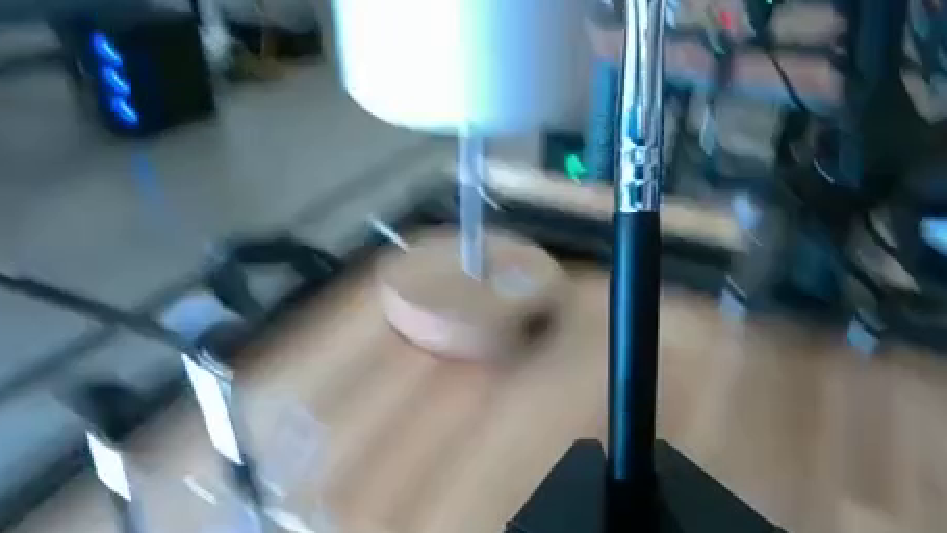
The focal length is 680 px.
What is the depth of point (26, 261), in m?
2.14
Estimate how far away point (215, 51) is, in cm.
362.5
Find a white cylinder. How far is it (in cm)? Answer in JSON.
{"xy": [461, 51], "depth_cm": 37.8}
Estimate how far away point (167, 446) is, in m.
0.40
